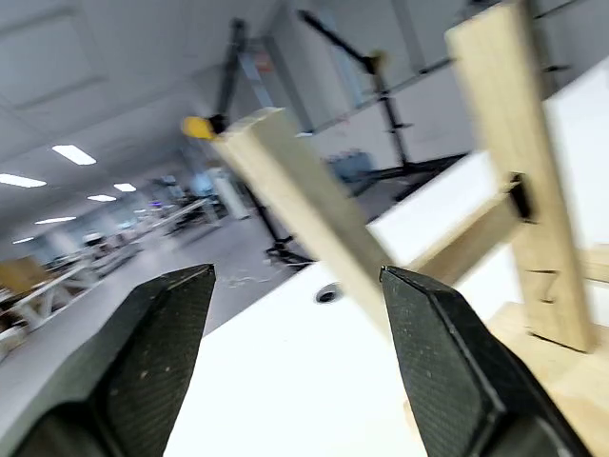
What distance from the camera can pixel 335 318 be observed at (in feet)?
1.275

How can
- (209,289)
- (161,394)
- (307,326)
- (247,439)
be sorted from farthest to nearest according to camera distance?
(307,326), (247,439), (209,289), (161,394)

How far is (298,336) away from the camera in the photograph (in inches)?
15.35

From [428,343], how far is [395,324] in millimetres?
21

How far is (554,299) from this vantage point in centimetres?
20.0

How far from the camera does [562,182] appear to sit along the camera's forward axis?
0.171m

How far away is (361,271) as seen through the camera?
0.120 metres

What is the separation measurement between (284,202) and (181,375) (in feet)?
0.245

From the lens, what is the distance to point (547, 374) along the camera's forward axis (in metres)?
0.191

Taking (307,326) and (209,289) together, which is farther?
(307,326)

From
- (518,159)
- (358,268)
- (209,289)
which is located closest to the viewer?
(209,289)

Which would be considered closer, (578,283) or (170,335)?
(170,335)

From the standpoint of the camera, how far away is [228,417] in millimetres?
319

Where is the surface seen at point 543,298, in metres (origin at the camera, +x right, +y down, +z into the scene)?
(0.170, 0.035, 0.205)

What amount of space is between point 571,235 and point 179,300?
9.08 inches

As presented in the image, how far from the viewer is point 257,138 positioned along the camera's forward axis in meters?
0.106

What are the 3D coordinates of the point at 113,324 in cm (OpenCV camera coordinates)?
(-4.0, 1.6, 6.1)

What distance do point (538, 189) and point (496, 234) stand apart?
39 millimetres

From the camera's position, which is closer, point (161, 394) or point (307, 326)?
point (161, 394)

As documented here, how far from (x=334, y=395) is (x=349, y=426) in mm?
37

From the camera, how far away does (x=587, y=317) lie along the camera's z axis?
19.3 centimetres

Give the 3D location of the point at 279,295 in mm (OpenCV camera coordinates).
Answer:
(-46, 83, 517)

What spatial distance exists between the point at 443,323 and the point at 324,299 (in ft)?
1.263
